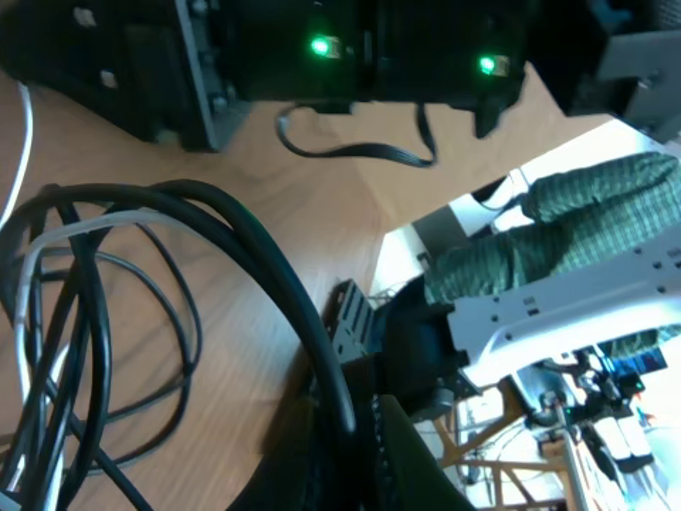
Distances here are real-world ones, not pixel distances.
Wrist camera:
Measured point to point, the spot at pixel (196, 261) and the spot at pixel (424, 464) are 378 mm apart.
The scene depth at the spot at pixel (240, 311) is 438 mm.
The vector from the spot at pixel (240, 311) to the spot at pixel (197, 149) has a length of 285 mm.
From the viewpoint of this photo, the spot at pixel (196, 261) is 414 mm away.
From the viewpoint of this photo, the spot at pixel (514, 149) is 864 mm away.
Between the spot at pixel (375, 479) and the spot at pixel (253, 182), the one that lies farther from the camera is the spot at pixel (253, 182).
The additional distance from the camera to the spot at pixel (197, 149), beyond the spot at pixel (424, 464), is 108 mm.
A straight line from the spot at pixel (514, 149) to the spot at pixel (375, 479) would be 890 mm long.
